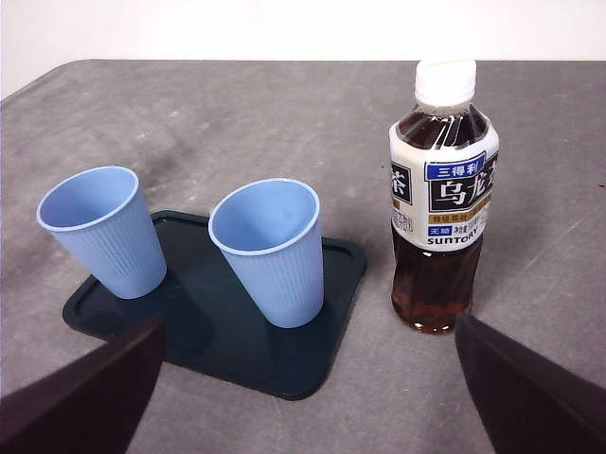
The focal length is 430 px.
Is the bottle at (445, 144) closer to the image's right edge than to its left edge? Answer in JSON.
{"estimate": "yes"}
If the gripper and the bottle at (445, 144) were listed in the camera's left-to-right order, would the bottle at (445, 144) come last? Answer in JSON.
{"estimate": "yes"}
